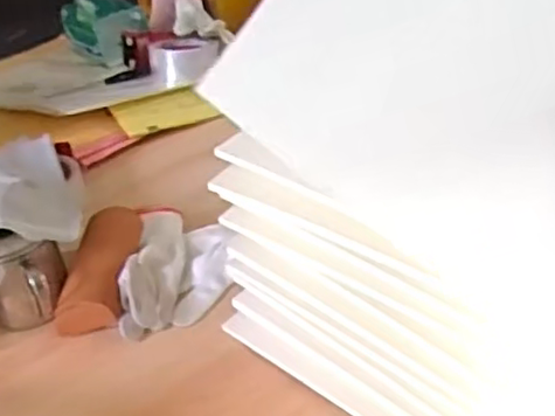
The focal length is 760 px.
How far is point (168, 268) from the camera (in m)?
0.756
